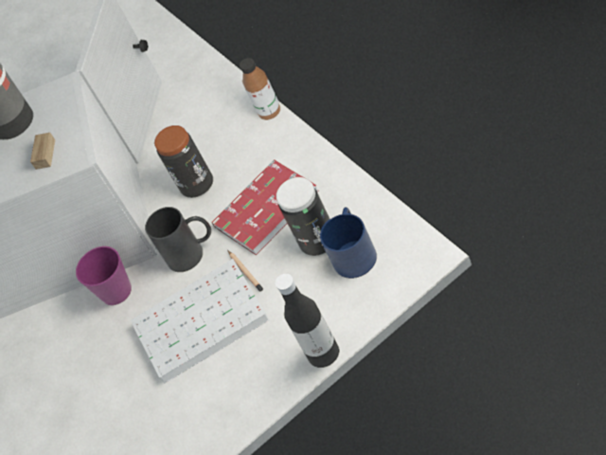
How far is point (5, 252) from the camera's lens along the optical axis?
2.623 meters

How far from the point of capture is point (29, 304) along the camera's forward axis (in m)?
2.749

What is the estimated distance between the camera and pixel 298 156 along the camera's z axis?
9.104ft

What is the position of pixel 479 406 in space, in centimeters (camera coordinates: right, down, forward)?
(42.9, 43.3, 341.0)

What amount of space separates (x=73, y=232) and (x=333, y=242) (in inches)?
19.23

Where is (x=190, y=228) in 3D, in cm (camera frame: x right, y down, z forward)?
(-21.3, 0.3, 266.2)

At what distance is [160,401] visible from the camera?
252.7 cm

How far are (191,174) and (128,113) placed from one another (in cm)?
22.4

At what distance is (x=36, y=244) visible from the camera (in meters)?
2.626

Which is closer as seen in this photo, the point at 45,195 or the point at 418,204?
the point at 45,195

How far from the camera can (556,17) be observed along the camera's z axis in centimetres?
408.3

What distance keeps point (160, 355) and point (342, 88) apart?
5.834 ft

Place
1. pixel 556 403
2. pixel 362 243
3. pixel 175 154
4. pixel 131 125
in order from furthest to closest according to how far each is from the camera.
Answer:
1. pixel 556 403
2. pixel 131 125
3. pixel 175 154
4. pixel 362 243

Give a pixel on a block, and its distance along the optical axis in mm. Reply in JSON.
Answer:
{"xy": [43, 151], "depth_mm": 2536}

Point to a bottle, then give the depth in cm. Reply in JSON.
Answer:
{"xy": [259, 90], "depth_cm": 279.1}

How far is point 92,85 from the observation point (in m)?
2.712

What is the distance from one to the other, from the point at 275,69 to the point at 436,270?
74.80 inches

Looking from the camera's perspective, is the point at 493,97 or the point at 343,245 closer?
the point at 343,245

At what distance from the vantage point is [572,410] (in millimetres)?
3329
